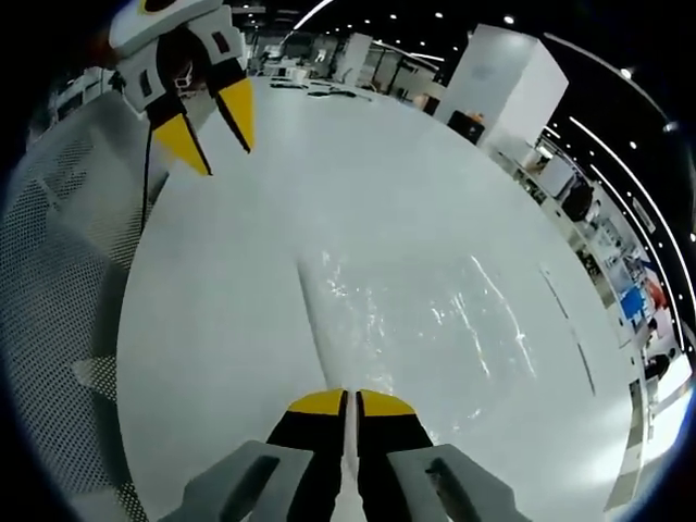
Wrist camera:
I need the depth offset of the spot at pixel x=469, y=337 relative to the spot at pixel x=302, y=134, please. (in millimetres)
-161 mm
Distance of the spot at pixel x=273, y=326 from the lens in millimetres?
144 mm
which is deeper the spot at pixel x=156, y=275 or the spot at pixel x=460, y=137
the spot at pixel x=460, y=137
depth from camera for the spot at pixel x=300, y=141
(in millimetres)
323 mm
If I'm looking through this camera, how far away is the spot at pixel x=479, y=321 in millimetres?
202 mm
